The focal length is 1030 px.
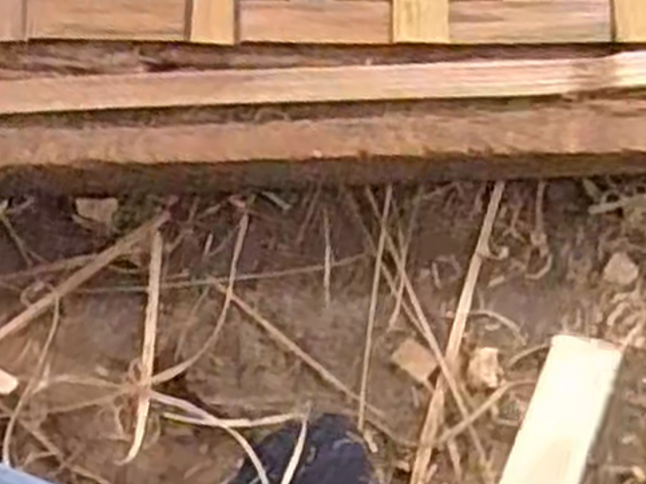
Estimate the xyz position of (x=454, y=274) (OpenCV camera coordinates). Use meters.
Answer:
(0.070, 0.017, 0.554)

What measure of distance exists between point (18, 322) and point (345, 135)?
20.1cm

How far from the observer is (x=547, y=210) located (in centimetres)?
56.4

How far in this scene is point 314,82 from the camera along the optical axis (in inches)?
20.65

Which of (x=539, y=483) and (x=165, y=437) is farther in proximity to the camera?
(x=165, y=437)

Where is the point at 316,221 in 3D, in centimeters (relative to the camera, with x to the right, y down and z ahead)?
(-0.4, -1.1, 55.6)

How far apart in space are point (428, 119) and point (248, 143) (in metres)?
0.092

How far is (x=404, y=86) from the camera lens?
52.5 cm

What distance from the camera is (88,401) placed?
0.532 meters

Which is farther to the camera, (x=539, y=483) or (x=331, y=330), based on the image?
(x=331, y=330)

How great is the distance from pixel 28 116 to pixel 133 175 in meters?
0.068

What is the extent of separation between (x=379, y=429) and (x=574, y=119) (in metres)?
0.186

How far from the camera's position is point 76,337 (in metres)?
0.539

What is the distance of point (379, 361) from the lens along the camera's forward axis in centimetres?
53.7

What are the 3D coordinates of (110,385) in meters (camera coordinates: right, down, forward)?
(-0.112, 0.076, 0.534)

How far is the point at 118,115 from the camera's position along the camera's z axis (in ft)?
1.704

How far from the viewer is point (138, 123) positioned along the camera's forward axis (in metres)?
0.518

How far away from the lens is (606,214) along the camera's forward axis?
1.844 ft

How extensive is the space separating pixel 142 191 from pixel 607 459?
280mm

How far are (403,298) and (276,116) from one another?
0.388 feet
